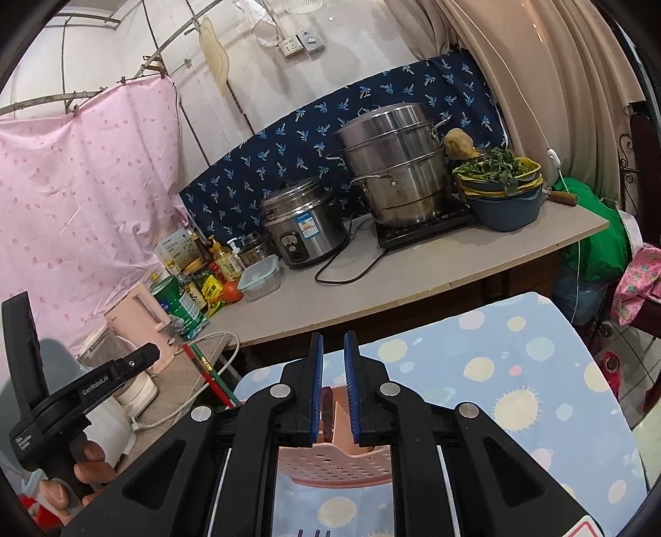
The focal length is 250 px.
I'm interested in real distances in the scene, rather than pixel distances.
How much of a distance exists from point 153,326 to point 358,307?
0.59 meters

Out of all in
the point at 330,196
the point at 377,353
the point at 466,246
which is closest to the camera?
the point at 377,353

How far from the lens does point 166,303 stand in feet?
2.28

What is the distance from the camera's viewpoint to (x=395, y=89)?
74.9 centimetres

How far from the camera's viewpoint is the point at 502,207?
0.48m

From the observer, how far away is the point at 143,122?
76.2 cm

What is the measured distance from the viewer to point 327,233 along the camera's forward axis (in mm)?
810

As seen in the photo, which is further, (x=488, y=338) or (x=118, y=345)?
(x=118, y=345)

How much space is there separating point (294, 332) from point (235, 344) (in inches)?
7.05

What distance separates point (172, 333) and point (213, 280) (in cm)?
29.4

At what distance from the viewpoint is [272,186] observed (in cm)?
100.8

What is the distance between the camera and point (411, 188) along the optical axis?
0.59 metres

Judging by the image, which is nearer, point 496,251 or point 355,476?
point 355,476

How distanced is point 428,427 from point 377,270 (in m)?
0.59

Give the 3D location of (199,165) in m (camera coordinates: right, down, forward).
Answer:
(-0.665, -0.562, 1.072)

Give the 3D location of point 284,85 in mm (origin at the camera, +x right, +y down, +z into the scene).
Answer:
(-210, -835, 868)

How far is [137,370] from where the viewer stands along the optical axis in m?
0.17
